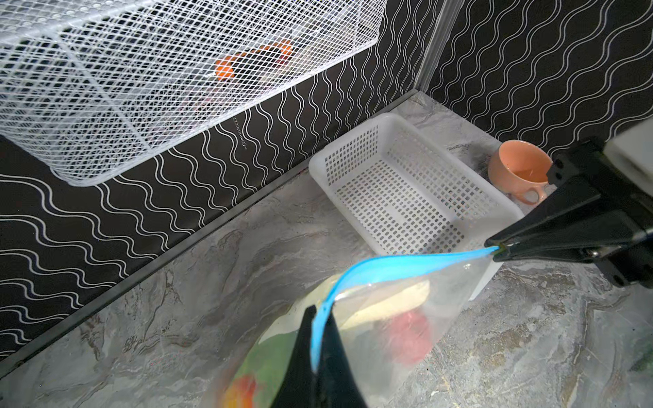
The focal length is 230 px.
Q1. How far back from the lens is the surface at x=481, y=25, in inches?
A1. 24 inches

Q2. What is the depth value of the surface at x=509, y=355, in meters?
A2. 0.39 meters

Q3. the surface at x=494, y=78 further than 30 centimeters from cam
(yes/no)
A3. yes

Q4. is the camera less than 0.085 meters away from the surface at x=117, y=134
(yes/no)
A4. no

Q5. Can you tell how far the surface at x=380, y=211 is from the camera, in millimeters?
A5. 522 millimeters

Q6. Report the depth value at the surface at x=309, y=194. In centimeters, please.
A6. 55 centimeters

